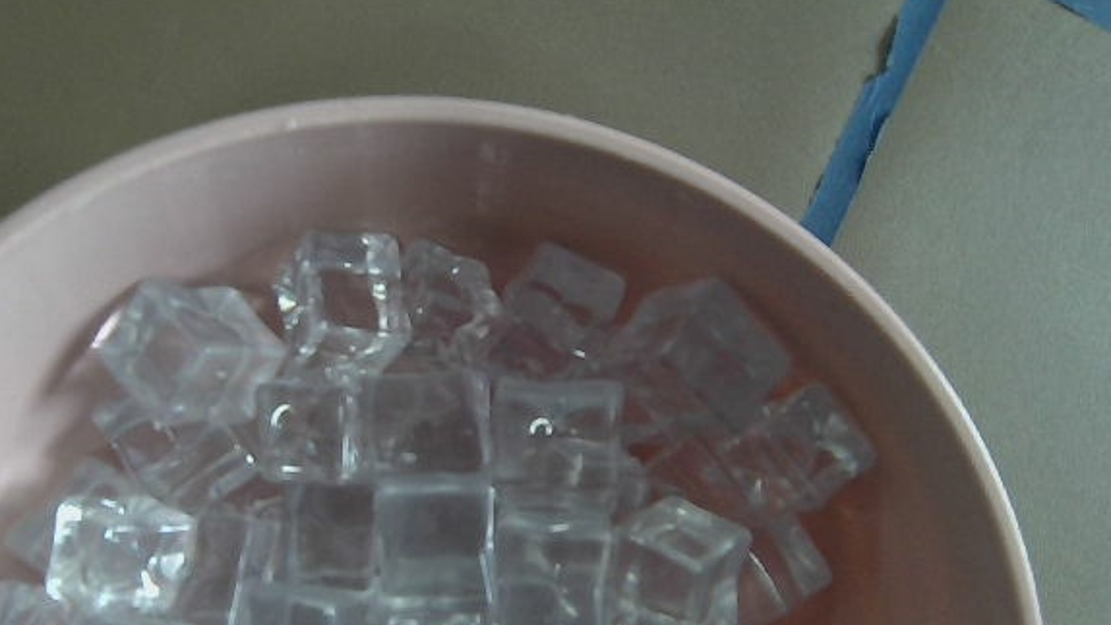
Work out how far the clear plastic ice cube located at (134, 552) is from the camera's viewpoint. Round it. 17cm
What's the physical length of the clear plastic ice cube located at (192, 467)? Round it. 3cm
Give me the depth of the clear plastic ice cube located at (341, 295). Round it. 17cm
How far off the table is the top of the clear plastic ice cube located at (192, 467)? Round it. 6cm
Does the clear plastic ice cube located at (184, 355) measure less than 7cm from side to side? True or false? true
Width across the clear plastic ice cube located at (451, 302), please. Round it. 2cm
